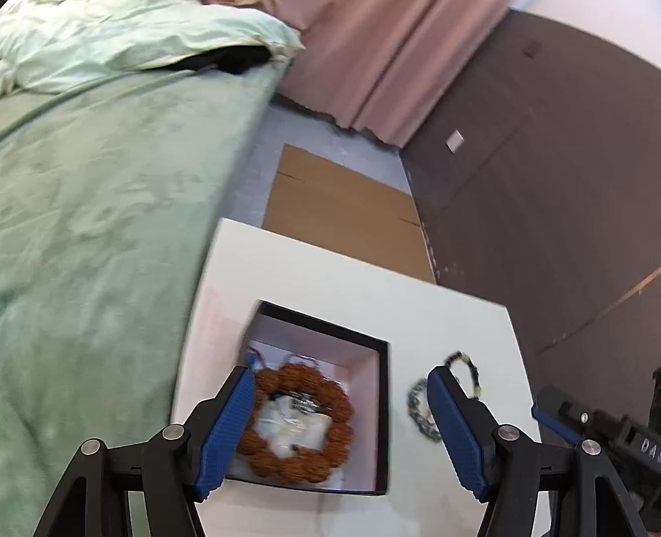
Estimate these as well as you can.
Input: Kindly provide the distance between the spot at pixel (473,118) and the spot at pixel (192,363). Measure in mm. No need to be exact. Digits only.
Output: 1415
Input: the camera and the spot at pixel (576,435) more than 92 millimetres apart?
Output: Yes
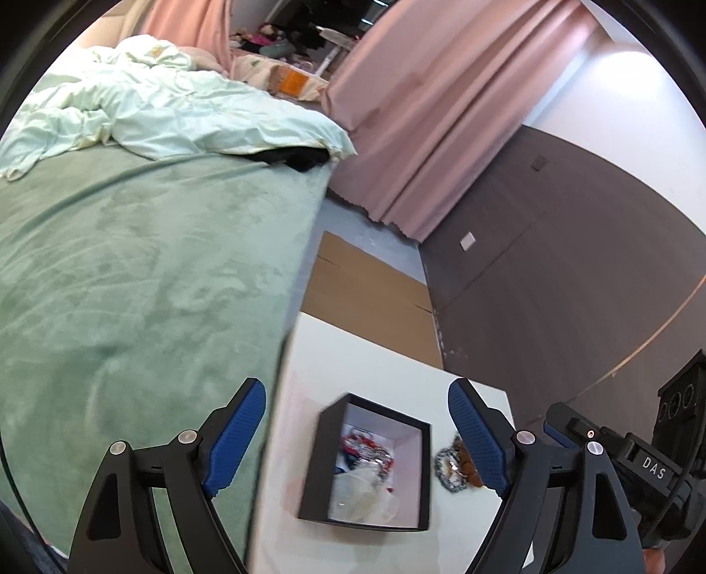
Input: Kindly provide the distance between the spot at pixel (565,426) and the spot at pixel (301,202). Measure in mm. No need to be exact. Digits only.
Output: 557
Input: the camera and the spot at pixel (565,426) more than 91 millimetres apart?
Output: Yes
